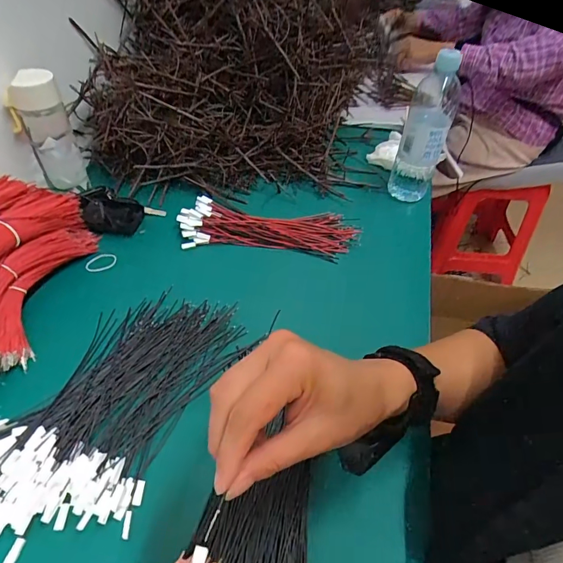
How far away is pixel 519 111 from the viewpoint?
122.2cm

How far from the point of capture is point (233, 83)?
2.245 feet

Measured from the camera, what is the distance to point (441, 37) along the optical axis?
1.390 metres

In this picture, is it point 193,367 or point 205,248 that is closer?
point 193,367

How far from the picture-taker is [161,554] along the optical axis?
0.342 meters

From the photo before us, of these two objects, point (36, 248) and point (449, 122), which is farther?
point (449, 122)

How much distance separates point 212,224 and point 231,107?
223 mm

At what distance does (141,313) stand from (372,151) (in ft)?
1.806

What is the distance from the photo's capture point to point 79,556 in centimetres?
32.8

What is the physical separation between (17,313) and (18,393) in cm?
9.4

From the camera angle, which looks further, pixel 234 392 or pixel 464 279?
pixel 464 279

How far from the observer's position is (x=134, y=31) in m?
0.719

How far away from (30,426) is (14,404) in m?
0.061

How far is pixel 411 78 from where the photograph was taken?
4.025 ft

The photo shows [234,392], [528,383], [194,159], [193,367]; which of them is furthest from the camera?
[194,159]

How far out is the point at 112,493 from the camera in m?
0.352

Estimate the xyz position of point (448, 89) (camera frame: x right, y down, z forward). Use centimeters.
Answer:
(24.0, -27.6, 58.9)

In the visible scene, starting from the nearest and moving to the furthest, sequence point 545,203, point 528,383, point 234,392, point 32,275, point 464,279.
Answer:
point 234,392 → point 528,383 → point 32,275 → point 464,279 → point 545,203

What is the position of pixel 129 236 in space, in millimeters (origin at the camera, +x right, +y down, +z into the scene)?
(-227, -68, 608)

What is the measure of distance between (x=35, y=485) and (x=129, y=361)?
0.137 meters

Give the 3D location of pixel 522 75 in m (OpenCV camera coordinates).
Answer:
(0.620, -0.529, 1.051)

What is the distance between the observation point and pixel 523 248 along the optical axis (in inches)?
59.96

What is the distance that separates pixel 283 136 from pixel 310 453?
57.9 cm
